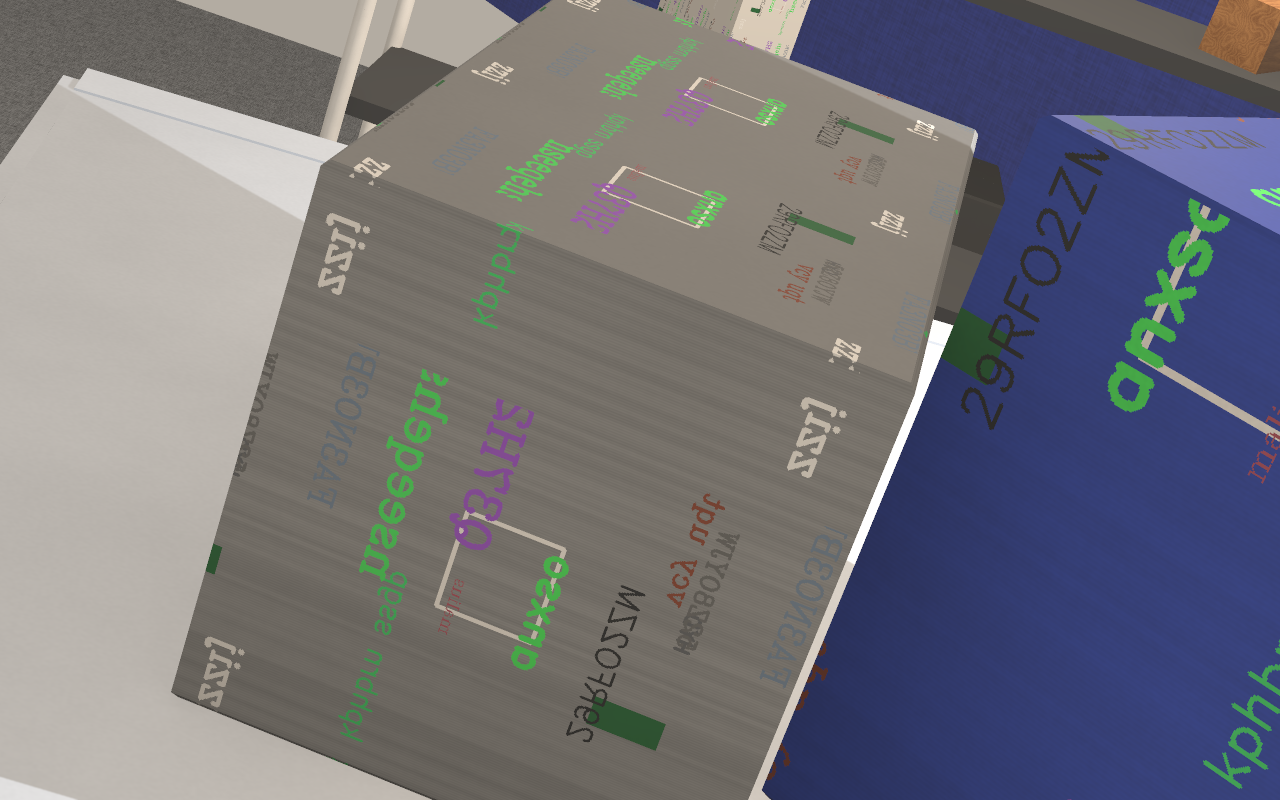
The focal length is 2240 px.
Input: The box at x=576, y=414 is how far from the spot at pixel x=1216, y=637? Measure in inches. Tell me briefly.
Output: Roughly 2.9 inches in a straight line.
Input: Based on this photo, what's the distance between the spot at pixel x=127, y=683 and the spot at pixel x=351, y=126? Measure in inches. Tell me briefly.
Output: About 165.5 inches, straight-line.
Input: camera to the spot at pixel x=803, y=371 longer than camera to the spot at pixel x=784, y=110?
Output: Nope.
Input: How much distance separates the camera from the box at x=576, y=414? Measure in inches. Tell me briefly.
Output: About 9.7 inches from the camera.
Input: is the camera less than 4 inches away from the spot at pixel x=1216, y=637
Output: Nope.
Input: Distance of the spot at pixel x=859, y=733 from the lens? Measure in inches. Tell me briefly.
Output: About 11.0 inches.
